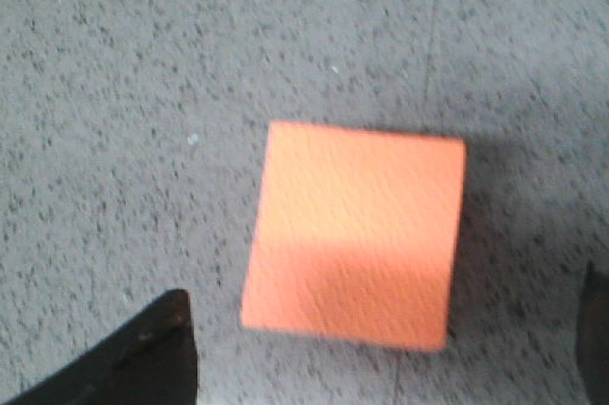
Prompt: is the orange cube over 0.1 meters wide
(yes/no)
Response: No.

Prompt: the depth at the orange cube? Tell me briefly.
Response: About 0.172 meters.

